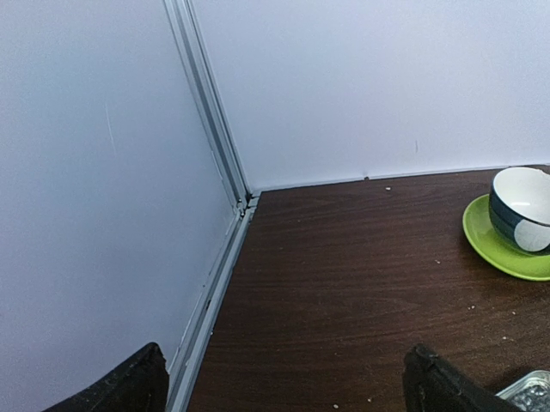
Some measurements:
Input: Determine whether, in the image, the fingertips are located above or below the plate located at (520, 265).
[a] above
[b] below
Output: b
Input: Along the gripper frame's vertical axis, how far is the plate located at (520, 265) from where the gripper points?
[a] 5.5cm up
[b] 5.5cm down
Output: b
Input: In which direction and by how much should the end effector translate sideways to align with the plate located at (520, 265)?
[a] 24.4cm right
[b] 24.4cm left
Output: a
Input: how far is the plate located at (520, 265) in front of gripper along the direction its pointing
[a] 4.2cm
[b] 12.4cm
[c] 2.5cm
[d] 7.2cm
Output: b
